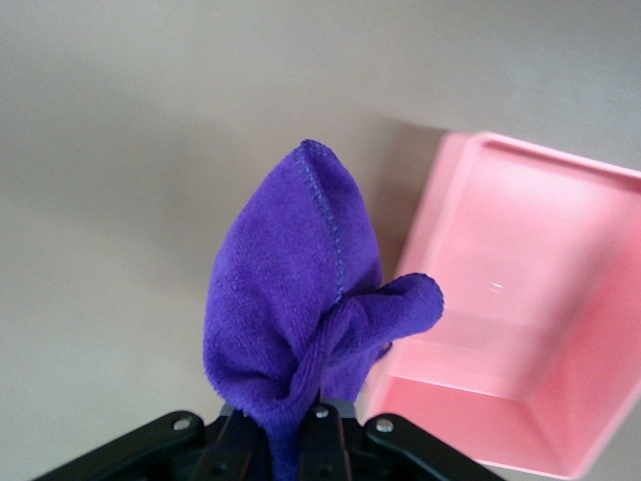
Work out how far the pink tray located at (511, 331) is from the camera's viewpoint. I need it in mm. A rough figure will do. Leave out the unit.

458

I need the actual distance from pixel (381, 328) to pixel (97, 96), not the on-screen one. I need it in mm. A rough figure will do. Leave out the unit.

368

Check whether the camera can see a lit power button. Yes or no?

No

